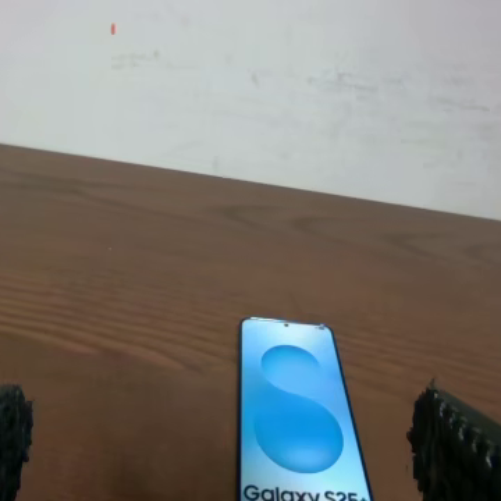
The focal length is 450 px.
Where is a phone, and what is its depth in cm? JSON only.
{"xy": [301, 465], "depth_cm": 25.9}
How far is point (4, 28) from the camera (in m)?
0.557
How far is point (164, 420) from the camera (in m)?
0.285
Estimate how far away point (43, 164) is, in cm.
59.0
